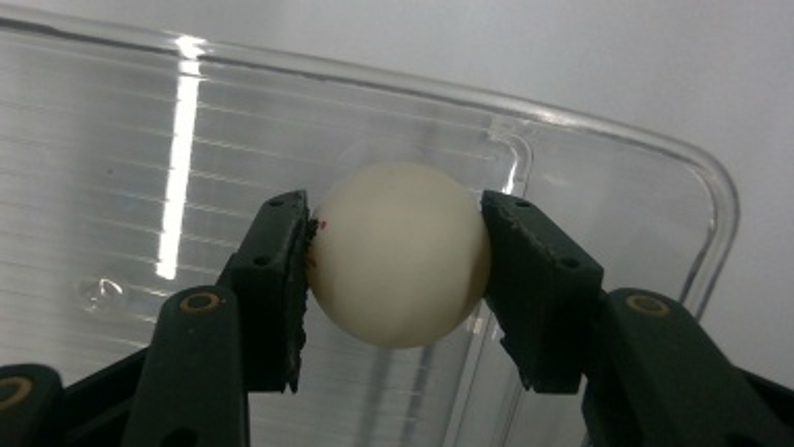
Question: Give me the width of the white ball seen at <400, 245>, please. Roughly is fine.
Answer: 0.03 m

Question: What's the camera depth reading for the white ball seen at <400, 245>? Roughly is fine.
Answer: 0.08 m

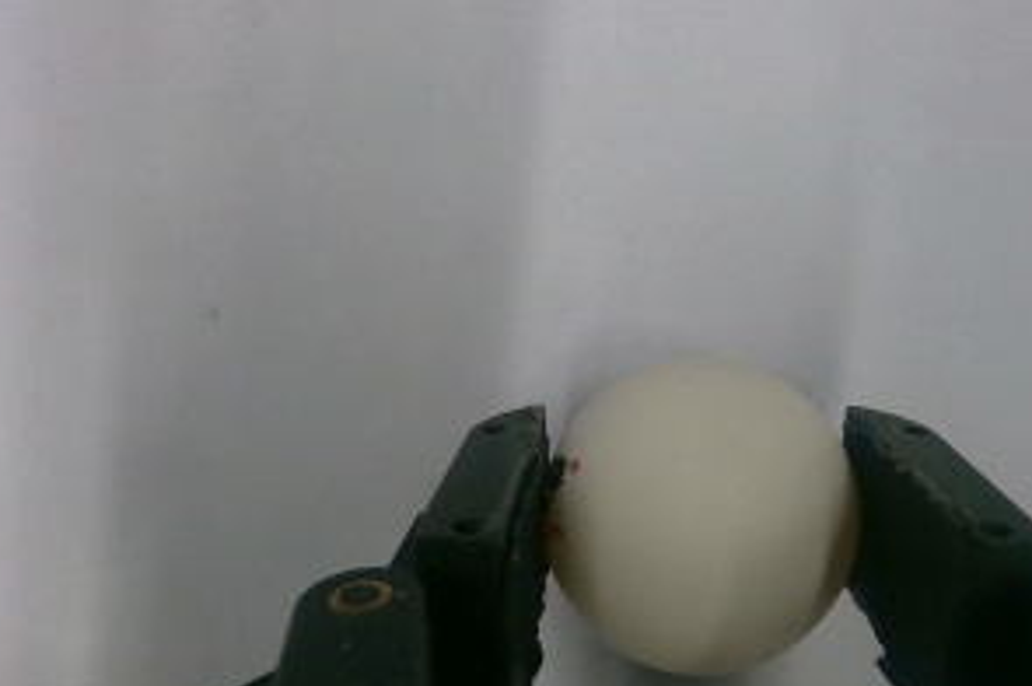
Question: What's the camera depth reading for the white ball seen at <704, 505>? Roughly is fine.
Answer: 0.08 m

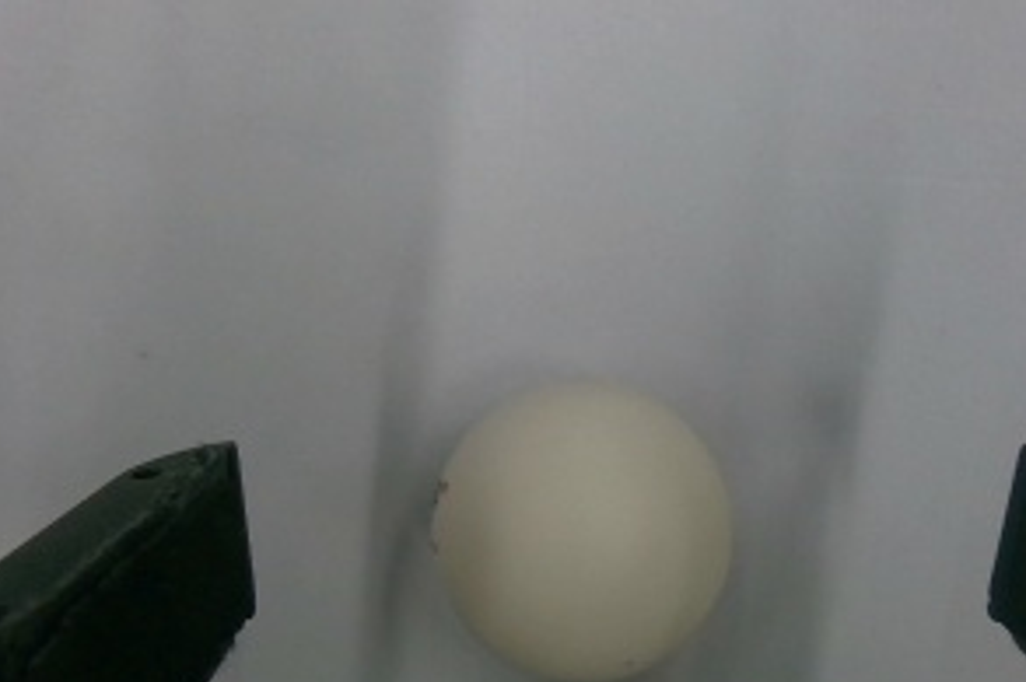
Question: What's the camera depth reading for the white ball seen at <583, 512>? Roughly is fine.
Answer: 0.09 m

